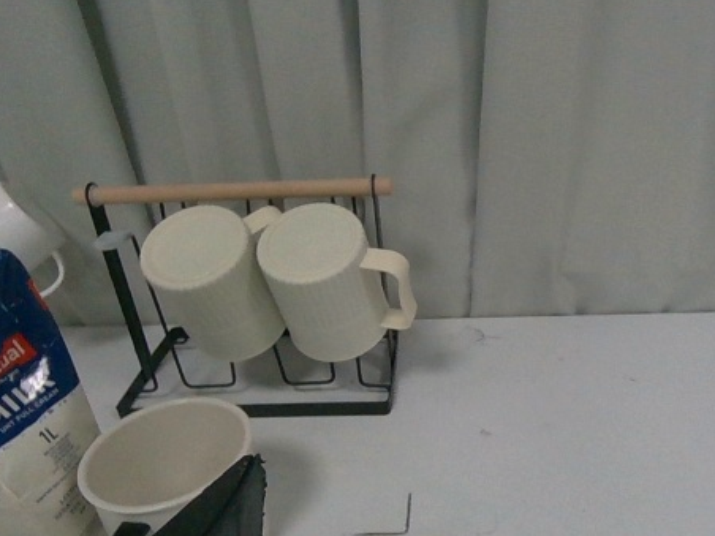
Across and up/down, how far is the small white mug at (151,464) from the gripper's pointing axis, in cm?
left by 19.6, then down by 21.0
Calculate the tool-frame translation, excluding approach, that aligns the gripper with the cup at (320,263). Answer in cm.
left by 9.2, then down by 10.8
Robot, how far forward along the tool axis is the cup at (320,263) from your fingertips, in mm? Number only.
303
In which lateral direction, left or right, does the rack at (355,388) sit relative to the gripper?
left
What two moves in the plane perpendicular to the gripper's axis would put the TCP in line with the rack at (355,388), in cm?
left by 8.6, then down by 25.0
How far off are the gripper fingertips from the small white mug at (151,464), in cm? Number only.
36.3
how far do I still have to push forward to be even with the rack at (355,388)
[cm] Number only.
35.7
